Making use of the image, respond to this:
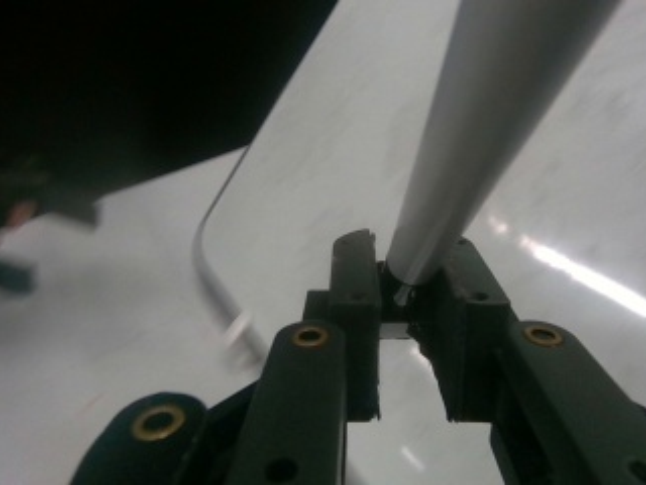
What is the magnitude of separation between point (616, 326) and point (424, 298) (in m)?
0.100

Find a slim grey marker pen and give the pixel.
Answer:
[479, 130]

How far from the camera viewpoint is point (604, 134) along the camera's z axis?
0.172m

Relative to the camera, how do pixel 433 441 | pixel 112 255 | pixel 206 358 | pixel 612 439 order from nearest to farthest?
pixel 612 439
pixel 433 441
pixel 206 358
pixel 112 255

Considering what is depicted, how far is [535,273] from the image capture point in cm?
17.4

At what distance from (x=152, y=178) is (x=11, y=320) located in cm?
25.9

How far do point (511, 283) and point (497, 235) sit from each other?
2.4 centimetres

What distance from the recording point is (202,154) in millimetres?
615

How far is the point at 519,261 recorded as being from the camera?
0.180m

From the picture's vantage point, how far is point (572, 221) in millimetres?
170

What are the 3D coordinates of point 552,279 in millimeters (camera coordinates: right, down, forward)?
(92, 15, 169)

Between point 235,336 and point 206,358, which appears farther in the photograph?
point 206,358

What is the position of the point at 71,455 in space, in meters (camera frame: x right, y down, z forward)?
(-0.149, 0.127, 0.274)

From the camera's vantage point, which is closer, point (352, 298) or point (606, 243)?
point (352, 298)

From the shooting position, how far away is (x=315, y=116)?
1.024ft

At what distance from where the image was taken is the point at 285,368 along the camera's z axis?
0.064m

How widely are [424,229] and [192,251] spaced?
1.213ft

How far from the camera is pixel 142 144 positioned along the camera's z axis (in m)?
0.571
